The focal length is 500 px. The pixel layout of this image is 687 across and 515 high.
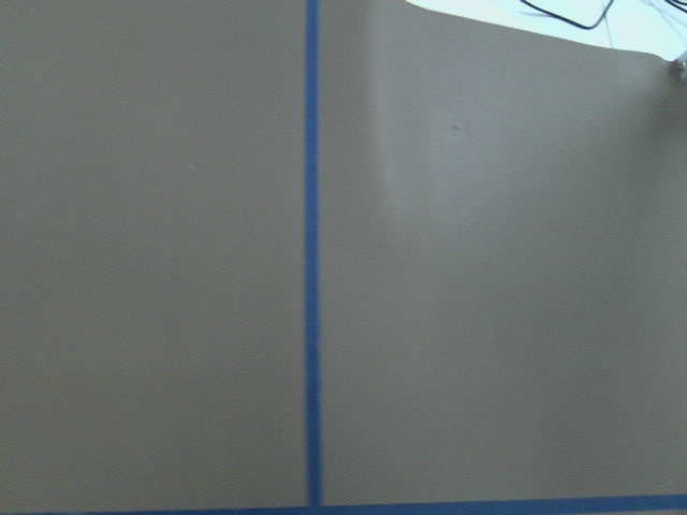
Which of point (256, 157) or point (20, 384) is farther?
point (256, 157)

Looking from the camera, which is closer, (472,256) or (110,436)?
(110,436)

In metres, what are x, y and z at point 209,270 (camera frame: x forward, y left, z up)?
(0.330, 0.089, -0.007)

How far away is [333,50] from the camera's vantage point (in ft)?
1.336

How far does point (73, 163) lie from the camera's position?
0.330 m

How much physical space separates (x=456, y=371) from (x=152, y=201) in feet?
0.781

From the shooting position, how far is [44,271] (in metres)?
0.307

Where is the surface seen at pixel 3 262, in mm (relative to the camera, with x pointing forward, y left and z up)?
(303, 207, -1)

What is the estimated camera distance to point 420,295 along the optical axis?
35.9 cm

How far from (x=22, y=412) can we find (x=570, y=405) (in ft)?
1.165

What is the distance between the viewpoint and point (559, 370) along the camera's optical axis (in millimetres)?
366

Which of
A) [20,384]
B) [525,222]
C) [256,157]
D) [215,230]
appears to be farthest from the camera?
[525,222]

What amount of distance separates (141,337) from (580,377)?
0.308 m

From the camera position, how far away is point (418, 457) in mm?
324

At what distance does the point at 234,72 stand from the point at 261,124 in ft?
0.158

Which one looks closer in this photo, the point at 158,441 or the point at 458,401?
the point at 158,441

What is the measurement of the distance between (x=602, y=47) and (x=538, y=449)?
0.383 meters

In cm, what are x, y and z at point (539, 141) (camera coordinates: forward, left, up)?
(43.0, -16.8, 10.3)

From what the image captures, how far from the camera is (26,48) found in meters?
0.346

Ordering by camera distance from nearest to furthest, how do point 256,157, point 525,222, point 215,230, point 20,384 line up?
point 20,384 < point 215,230 < point 256,157 < point 525,222

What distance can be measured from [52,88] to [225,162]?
0.127m

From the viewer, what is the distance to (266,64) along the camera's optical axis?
389 mm

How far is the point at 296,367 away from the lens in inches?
12.74
